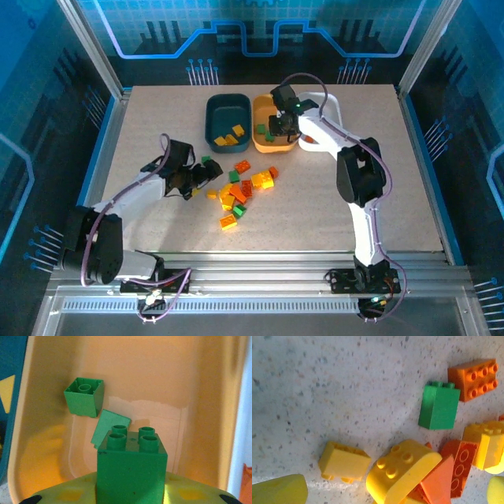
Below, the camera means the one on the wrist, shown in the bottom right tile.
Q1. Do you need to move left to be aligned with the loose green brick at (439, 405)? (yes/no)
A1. no

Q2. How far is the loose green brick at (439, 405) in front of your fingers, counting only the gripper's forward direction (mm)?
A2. Projected onto the approach axis, the distance from the fingertips to the loose green brick at (439, 405) comes to 87 mm.

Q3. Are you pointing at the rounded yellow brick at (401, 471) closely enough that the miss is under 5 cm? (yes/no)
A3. yes

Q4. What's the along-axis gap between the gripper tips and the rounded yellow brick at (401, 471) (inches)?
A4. Along where the gripper points, the separation between its tips and the rounded yellow brick at (401, 471) is 1.7 in.

